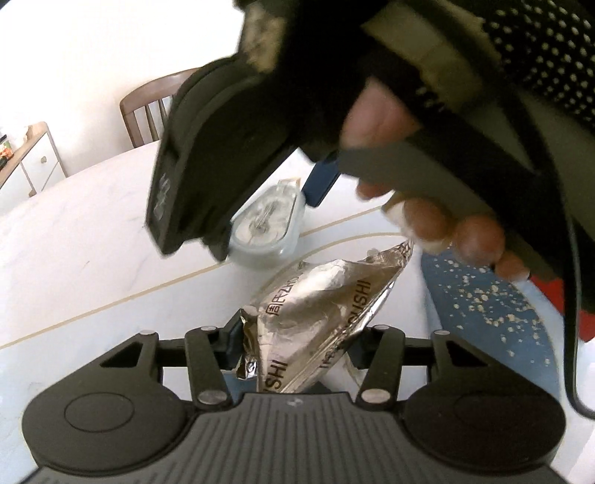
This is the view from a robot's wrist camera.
more distant: the spot at column 74, row 135 or the spot at column 484, row 331:
The spot at column 74, row 135.
camera-to-spot at column 501, row 305 distance:
152 mm.
nearer to lens (the spot at column 513, row 349 / the spot at column 171, row 67):
The spot at column 513, row 349.
the spot at column 404, row 167 vs the spot at column 308, row 219 farther:
The spot at column 308, row 219.
the spot at column 484, row 331 → the spot at column 404, row 167 length:
134 mm.
